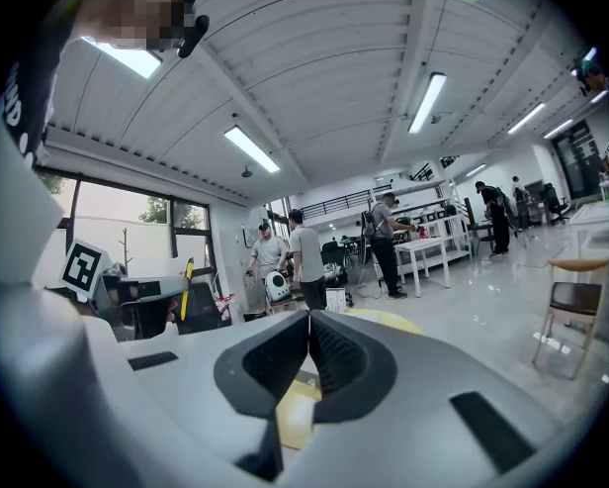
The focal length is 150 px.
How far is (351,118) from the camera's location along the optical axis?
6.286 feet

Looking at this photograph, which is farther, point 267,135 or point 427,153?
point 427,153

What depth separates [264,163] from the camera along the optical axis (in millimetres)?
2192

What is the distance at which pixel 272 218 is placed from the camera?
544.0 cm

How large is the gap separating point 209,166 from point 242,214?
1.84 metres

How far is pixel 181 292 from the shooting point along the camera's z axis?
178 millimetres

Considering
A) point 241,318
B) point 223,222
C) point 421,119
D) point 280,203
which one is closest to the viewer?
point 421,119

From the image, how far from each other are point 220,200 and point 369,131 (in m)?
3.65

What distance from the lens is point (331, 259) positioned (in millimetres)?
2691

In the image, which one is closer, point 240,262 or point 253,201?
point 240,262

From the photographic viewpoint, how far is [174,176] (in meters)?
2.12

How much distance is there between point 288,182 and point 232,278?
111.08 inches

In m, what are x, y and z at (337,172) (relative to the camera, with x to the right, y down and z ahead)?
(0.847, -1.822, 3.546)

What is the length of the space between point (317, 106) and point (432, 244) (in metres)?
2.55

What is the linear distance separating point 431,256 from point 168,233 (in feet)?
18.96

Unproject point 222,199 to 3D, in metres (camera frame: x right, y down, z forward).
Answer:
(-2.093, -1.131, 3.467)

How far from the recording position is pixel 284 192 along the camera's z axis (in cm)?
398.0

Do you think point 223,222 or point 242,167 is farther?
point 223,222

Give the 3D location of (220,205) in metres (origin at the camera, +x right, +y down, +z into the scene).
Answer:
(-2.077, -0.949, 3.370)

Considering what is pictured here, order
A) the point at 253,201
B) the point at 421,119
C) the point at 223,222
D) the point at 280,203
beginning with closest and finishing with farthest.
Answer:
the point at 421,119
the point at 223,222
the point at 253,201
the point at 280,203

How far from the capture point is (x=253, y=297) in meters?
3.15

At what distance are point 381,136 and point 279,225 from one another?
14.203 feet

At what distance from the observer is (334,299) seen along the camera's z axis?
24.69 inches
